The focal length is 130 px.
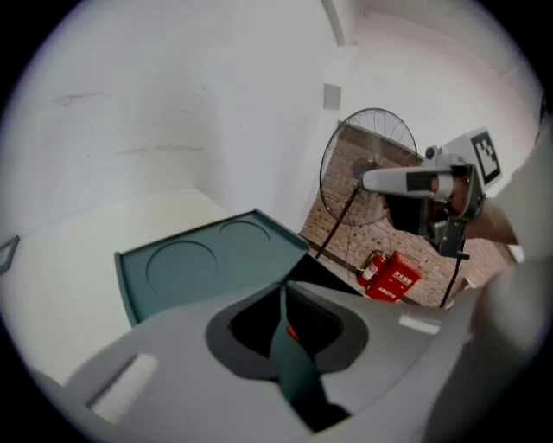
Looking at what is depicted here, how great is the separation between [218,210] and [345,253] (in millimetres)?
1426

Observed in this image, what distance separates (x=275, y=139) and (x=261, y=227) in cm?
64.7

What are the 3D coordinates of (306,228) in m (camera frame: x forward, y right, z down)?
(1.533, 0.347, 0.104)

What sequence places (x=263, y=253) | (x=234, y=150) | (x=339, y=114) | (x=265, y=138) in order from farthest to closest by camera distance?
(x=339, y=114)
(x=265, y=138)
(x=234, y=150)
(x=263, y=253)

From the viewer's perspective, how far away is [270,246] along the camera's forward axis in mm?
205

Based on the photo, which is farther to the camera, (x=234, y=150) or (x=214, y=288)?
(x=234, y=150)

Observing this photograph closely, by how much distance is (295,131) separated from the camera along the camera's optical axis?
2.607ft

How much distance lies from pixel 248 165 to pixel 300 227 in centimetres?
103.7

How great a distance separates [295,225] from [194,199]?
3.633ft

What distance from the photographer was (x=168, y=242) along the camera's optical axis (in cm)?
13.6

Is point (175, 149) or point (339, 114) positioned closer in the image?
point (175, 149)

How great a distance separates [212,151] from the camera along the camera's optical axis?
426mm

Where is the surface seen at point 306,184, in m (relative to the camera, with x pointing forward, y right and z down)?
(1.192, 0.274, -0.336)

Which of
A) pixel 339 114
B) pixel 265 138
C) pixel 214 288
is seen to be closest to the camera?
pixel 214 288

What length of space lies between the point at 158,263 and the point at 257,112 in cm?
65.3

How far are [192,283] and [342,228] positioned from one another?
1436mm

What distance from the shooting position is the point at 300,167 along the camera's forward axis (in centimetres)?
112.3

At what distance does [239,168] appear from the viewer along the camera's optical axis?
0.583 m

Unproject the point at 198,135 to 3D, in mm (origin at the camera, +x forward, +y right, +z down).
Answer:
(350, -264, -283)

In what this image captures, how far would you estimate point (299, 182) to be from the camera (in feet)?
4.009

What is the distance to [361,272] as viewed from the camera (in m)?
1.237

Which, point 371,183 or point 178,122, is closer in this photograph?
point 371,183

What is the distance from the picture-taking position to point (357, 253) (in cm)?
128.0
